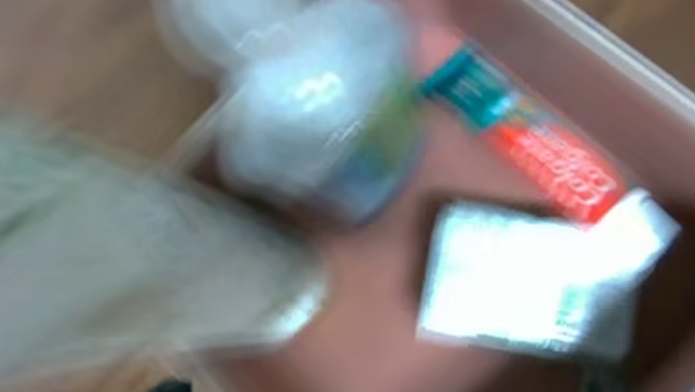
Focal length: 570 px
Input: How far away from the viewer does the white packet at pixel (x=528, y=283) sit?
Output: 23.9 cm
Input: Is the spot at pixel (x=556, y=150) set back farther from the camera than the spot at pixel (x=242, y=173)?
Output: yes
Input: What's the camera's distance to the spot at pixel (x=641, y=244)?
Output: 23.7 cm
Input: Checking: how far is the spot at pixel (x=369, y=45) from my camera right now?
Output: 20.0 cm
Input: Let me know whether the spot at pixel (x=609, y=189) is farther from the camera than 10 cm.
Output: yes
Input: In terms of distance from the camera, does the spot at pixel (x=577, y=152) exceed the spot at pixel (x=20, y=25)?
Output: no
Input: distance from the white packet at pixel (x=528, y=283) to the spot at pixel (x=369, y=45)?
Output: 12.0 cm
